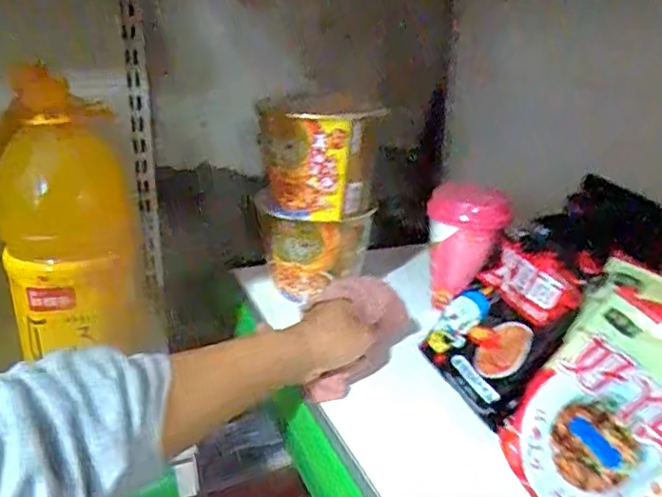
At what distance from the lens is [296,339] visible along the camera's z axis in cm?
46.6

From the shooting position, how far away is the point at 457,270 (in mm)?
601

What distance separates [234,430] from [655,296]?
0.331m

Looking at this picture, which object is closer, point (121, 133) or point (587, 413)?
point (587, 413)

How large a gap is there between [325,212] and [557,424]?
0.295 metres

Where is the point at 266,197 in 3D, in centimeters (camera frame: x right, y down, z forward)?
(-7.0, -5.6, 65.5)

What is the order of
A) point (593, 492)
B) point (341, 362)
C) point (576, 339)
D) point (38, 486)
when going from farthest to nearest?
point (341, 362), point (576, 339), point (593, 492), point (38, 486)

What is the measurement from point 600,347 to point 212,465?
317 mm

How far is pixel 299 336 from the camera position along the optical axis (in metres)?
0.469

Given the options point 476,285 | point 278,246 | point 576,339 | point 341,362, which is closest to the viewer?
point 576,339

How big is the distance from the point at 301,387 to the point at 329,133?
23.3 centimetres

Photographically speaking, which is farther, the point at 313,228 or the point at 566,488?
the point at 313,228

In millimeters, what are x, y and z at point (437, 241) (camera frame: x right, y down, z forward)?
(105, -7, 592)

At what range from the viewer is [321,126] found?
55.3cm

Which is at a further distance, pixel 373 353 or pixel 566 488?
pixel 373 353

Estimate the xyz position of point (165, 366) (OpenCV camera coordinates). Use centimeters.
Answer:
(-10.6, 7.6, 38.5)

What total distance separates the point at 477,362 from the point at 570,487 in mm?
133

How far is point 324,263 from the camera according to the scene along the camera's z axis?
2.077 feet

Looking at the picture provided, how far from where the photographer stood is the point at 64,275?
42.5cm

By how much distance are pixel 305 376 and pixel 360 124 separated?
0.236 metres

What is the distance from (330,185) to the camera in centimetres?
58.7

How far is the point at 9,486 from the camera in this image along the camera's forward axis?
0.923 feet

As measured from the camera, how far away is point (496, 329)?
503mm
